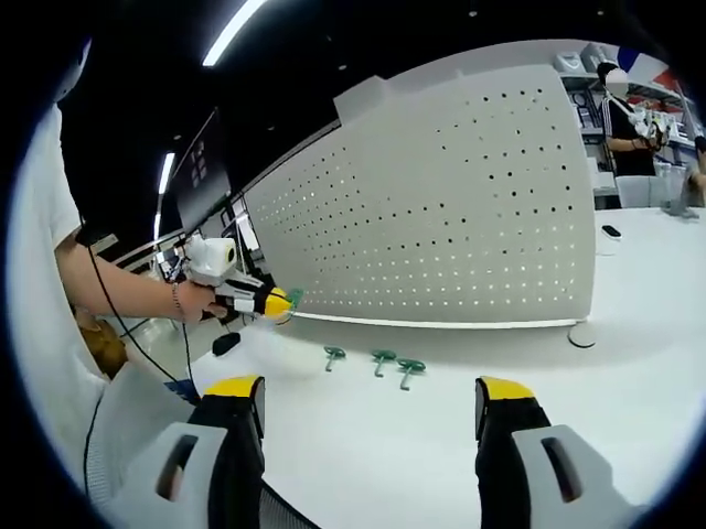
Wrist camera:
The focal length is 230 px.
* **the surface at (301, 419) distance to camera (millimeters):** 269
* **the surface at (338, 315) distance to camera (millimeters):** 529
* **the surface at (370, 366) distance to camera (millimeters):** 349
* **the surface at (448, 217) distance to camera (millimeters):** 306
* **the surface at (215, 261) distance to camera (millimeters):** 297
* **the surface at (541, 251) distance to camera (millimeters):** 248
